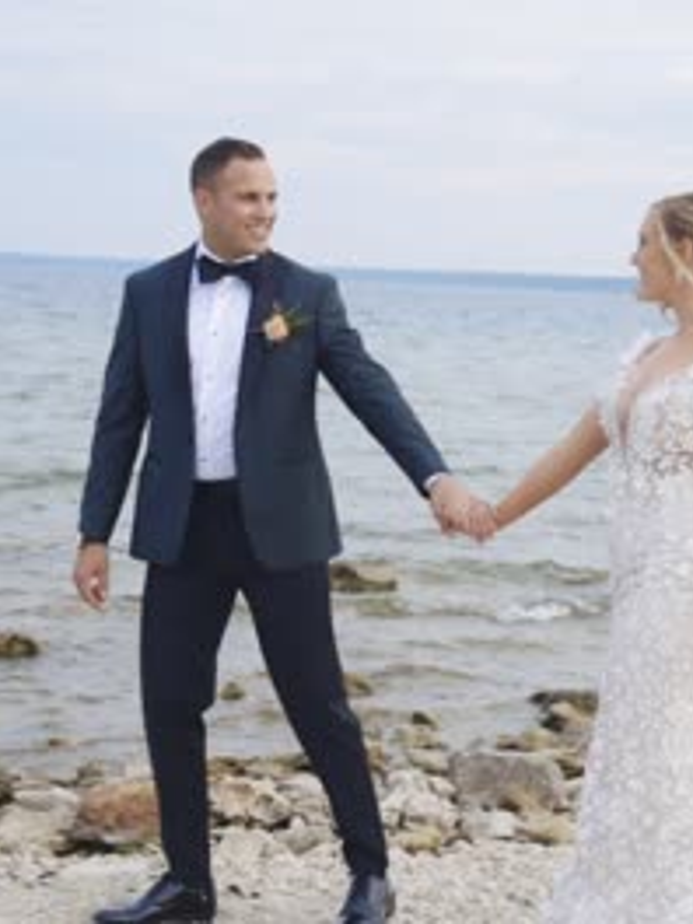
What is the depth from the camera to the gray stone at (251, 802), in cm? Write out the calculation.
Edge pixels: (210, 798), (292, 806)
Real size across the line of sight ≈ 34.5 cm
Apparent size = √((292 − 210)² + (806 − 798)²) = 82 px
Focal length ≈ 1970 px
Depth = focal length × real size / apparent size = 1970 × 34.5 / 82 = 828.8 cm
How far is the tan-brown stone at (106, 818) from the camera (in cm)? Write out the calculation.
Edge pixels: (65, 831), (159, 831)
Real size across the line of sight ≈ 36.9 cm
Apparent size = 159 − 65 = 94 px
Depth = focal length × real size / apparent size = 1970 × 36.9 / 94 = 773.3 cm
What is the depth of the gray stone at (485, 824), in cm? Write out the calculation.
Edge pixels: (458, 824), (520, 822)
Real size across the line of sight ≈ 26.4 cm
Apparent size = √((520 − 458)² + (824 − 822)²) = 62 px
Depth = focal length × real size / apparent size = 1970 × 26.4 / 62 = 838.8 cm
